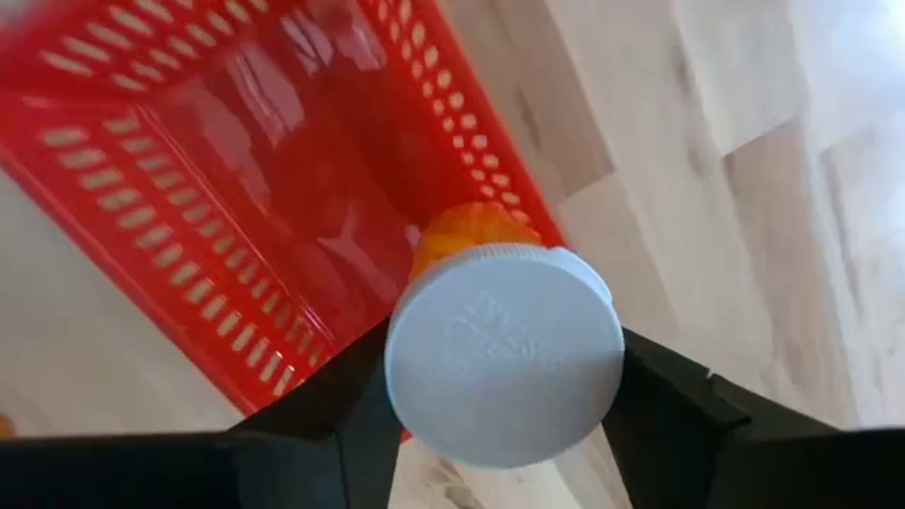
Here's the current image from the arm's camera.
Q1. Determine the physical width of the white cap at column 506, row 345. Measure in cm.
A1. About 4.3 centimeters.

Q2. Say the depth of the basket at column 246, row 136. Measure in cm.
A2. The depth is 16.7 centimeters.

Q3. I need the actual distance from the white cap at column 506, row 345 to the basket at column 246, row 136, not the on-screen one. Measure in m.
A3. The distance is about 0.136 meters.

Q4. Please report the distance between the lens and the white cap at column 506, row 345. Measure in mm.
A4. Roughly 82 millimeters from the viewpoint.

